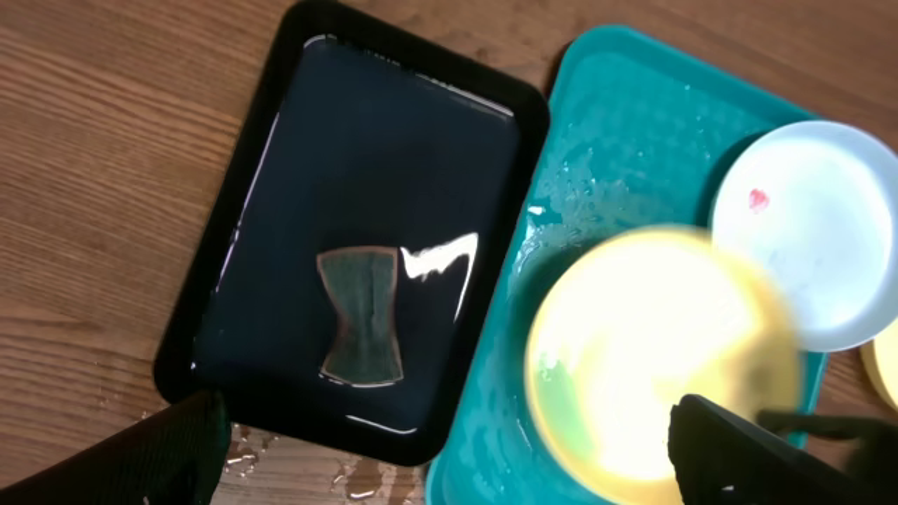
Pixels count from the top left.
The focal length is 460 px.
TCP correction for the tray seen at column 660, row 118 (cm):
right: 17.1 and up: 0.9
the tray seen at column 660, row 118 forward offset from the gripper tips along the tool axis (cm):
30.9
